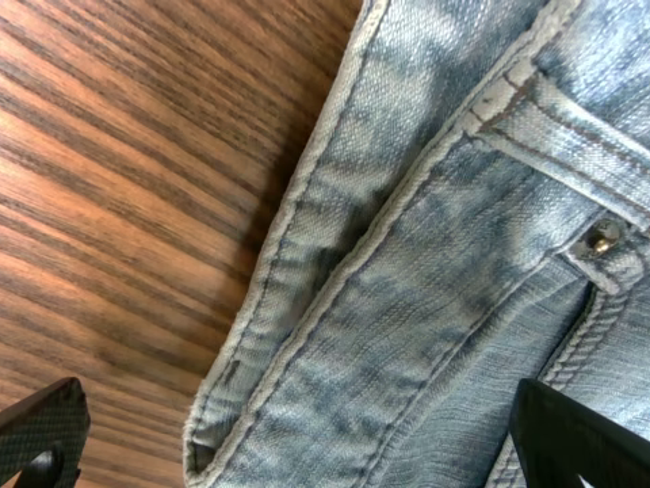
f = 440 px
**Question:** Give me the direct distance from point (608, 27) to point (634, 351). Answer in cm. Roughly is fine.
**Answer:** about 11 centimeters

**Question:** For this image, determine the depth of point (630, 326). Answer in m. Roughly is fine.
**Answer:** about 0.13 meters

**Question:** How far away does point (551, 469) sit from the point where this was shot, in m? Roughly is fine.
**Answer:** about 0.08 meters

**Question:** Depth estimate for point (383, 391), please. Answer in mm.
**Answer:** about 121 millimeters

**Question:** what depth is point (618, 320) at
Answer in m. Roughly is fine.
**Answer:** about 0.13 meters

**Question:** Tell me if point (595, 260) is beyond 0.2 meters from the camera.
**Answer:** no

